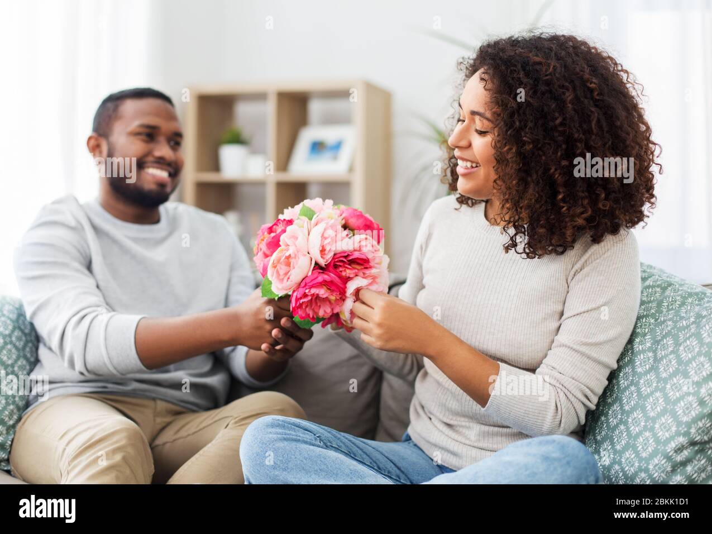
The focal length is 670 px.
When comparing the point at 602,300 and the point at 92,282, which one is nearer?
the point at 602,300

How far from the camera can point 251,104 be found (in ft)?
12.2

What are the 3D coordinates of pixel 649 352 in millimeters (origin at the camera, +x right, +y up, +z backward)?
(572, -167, -1308)

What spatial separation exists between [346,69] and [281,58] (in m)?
0.38

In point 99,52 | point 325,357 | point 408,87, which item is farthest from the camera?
point 408,87

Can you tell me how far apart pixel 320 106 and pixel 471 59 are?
82.6 inches

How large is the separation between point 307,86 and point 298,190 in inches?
22.5

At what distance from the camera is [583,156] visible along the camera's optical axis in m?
1.33

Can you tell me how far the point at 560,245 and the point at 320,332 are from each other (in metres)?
0.85

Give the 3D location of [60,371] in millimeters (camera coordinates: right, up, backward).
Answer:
(-722, -256, -1638)

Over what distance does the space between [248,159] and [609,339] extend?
97.3 inches

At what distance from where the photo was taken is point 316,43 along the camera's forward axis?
3.61 meters

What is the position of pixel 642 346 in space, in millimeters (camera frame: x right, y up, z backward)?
(568, -158, -1331)

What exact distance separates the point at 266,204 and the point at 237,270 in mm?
1790

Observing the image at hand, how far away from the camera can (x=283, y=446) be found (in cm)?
126

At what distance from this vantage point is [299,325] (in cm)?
160

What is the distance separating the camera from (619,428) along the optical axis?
1.30 meters

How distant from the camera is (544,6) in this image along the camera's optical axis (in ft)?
9.94

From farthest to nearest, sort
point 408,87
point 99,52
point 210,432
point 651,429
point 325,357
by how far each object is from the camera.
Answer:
point 408,87 > point 99,52 > point 325,357 > point 210,432 > point 651,429

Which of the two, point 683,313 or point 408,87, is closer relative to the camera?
point 683,313

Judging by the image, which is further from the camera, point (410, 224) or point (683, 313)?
point (410, 224)

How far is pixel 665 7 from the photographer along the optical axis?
2.84m
